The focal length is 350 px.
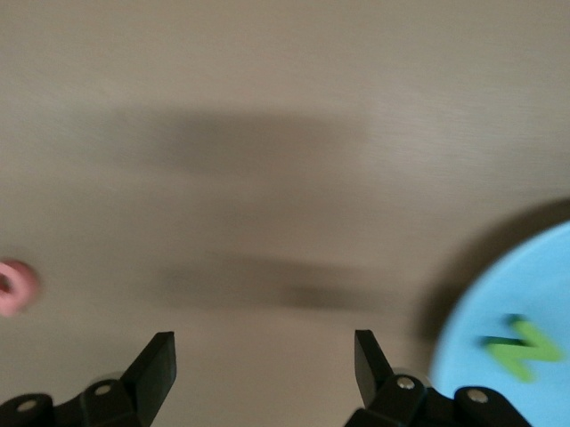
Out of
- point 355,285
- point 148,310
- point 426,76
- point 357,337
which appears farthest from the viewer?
point 148,310

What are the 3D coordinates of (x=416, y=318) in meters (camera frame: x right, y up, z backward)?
(0.077, -0.062, -0.205)

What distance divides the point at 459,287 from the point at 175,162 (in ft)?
0.594

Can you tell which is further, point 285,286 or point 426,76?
point 285,286

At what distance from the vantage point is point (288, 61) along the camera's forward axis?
18.5cm

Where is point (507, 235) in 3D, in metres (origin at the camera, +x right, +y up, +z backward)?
(0.121, -0.011, -0.188)

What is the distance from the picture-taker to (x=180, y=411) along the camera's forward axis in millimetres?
241

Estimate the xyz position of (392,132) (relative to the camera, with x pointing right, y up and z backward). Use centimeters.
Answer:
(5.7, 4.4, -18.6)

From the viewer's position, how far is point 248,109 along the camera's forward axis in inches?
7.57

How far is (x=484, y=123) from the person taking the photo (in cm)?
17.9

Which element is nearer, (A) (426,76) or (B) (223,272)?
(A) (426,76)

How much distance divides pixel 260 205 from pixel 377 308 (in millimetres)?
93

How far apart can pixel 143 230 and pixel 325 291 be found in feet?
0.390

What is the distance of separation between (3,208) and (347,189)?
222mm

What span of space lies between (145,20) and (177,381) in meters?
0.228

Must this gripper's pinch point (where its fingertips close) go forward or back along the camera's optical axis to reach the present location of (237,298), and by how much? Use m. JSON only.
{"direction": "forward", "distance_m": 0.053}

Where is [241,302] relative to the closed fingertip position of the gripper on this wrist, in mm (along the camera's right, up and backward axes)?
(-18, 5, -53)

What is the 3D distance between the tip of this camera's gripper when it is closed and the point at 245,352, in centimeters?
7.0

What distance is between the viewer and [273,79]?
187 millimetres

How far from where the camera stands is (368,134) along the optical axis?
18.7 cm

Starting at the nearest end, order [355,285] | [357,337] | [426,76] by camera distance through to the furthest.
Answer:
[357,337]
[426,76]
[355,285]

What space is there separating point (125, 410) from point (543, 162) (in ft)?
0.702

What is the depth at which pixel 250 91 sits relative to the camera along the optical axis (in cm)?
19.0

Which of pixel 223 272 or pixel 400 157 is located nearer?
pixel 400 157

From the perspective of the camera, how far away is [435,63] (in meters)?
0.176

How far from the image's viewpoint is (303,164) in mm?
195

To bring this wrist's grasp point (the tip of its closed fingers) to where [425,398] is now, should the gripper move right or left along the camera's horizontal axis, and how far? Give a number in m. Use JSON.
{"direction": "right", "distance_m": 0.052}
